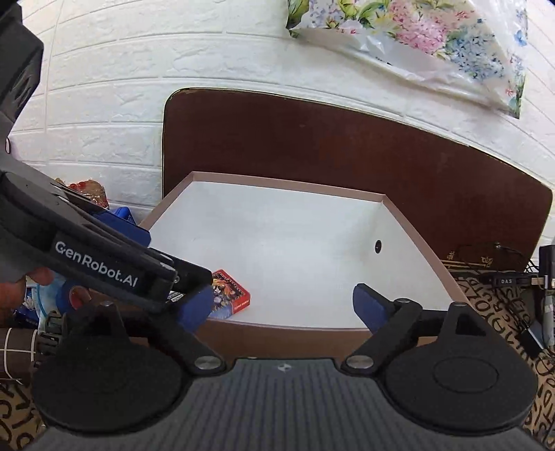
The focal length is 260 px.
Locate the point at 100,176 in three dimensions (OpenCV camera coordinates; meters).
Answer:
(-0.353, -0.092, 0.396)

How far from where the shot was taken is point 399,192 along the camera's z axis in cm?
39.3

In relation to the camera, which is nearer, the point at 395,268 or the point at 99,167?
the point at 395,268

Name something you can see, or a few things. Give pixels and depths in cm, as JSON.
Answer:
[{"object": "flowered plastic bag", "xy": [416, 38], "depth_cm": 27.2}]

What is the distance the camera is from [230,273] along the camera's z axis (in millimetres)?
361

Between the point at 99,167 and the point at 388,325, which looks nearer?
the point at 388,325

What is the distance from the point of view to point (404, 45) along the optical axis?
11.29 inches

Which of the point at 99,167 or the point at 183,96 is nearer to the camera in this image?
the point at 183,96

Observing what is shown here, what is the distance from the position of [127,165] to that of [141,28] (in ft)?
0.81

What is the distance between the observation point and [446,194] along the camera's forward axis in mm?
392

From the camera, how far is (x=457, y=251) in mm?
439

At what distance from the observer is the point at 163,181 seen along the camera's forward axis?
0.39m

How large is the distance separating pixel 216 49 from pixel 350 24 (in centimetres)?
19.8

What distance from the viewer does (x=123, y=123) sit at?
0.36 metres

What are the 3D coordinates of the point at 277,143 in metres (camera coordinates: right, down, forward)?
(-0.011, -0.118, 0.367)

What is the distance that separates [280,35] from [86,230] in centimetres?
37.6

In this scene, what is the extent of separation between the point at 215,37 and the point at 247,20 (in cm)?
5.6

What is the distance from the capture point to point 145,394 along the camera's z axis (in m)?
0.04
